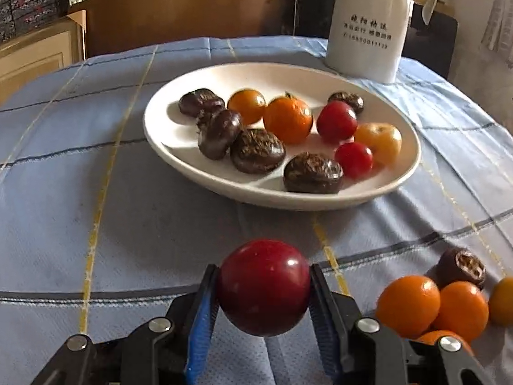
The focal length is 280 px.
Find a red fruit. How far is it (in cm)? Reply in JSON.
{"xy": [262, 285], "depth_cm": 9.8}
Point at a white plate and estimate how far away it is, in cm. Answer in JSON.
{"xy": [169, 130], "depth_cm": 23.8}
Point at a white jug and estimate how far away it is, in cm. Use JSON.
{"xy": [374, 3], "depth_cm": 33.9}
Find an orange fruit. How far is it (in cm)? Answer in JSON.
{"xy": [407, 307], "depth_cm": 12.2}
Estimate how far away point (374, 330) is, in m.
0.07
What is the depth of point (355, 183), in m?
0.21
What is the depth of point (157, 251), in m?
0.17
